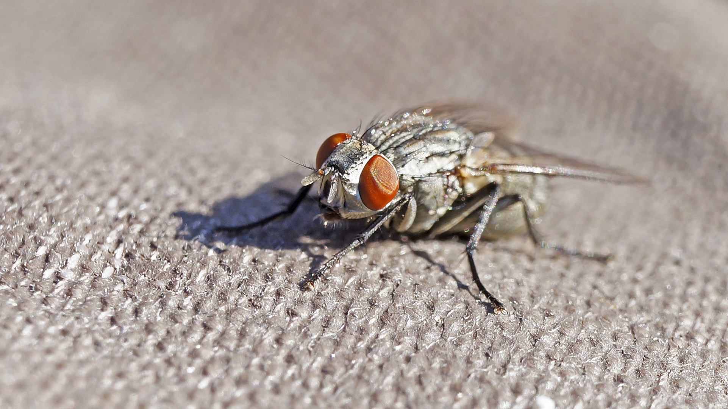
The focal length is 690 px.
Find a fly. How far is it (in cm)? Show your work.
Location: (437, 182)
Edge pixels: (215, 228), (638, 179)
Size in pixels = √((638 − 215)² + (228 − 179)²) = 426 px
True size ≈ 1.1 cm
Distance = focal length × true size / size in pixels = 690 × 1.1 / 426 = 1.8 cm
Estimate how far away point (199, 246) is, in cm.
1.7
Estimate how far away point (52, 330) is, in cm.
1.4
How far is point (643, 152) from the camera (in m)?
0.025
